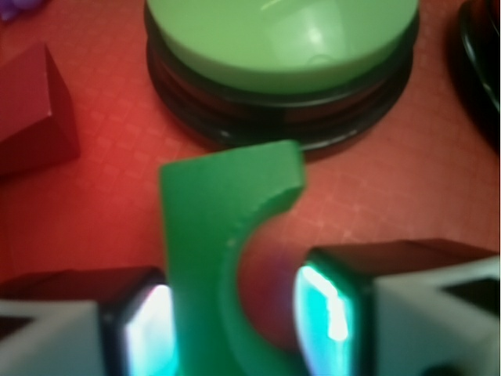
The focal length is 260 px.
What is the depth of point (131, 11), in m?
0.101
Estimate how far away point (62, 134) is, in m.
0.072
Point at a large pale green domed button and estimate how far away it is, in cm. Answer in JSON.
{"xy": [261, 46], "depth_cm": 5.3}
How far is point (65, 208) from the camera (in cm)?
8.2
